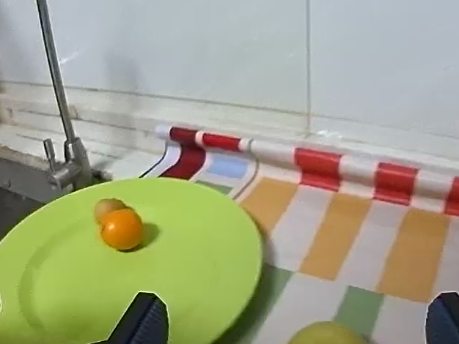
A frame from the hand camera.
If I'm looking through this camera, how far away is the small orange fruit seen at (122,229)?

32.5 centimeters

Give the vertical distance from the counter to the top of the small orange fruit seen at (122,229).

3.2 centimeters

